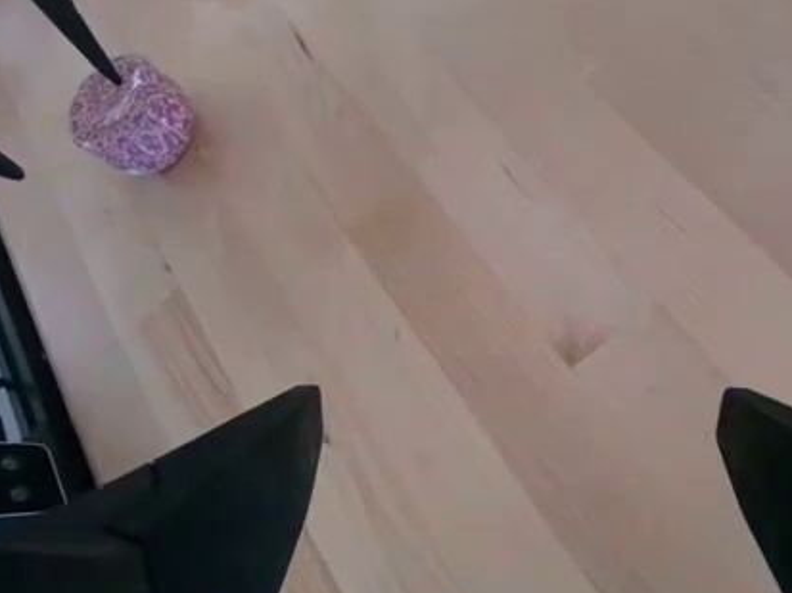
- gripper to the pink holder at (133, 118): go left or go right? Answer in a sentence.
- Aligning the TCP with the pink holder at (133, 118) requires a shift to the left.
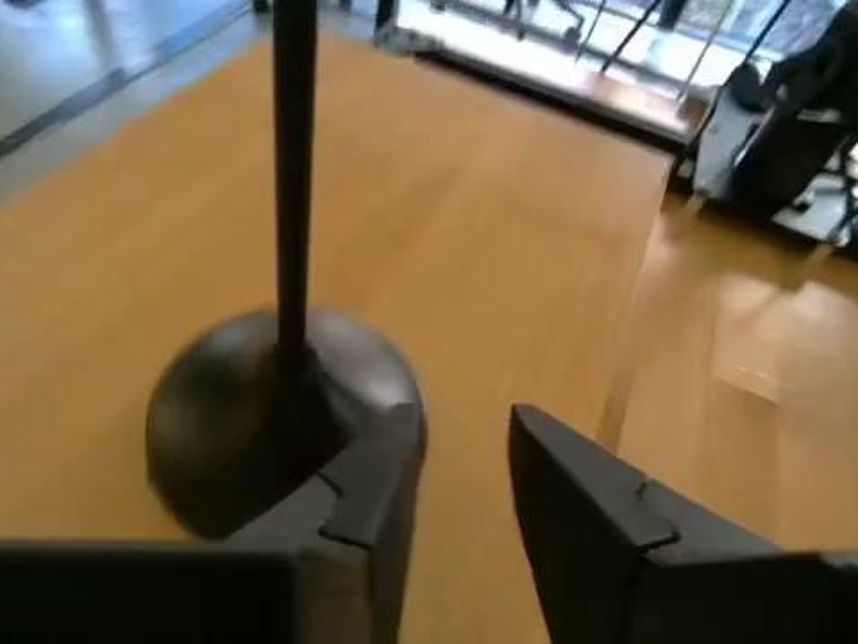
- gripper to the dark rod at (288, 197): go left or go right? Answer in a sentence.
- Aligning the TCP with the dark rod at (288, 197) requires a shift to the left.
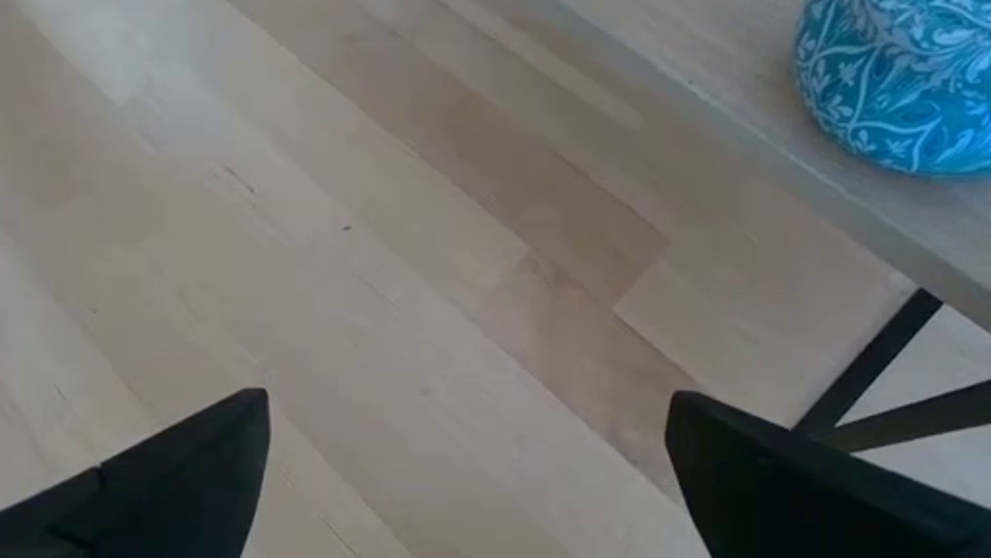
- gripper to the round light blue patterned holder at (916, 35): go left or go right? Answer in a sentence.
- Aligning the TCP with the round light blue patterned holder at (916, 35) requires a shift to the right.
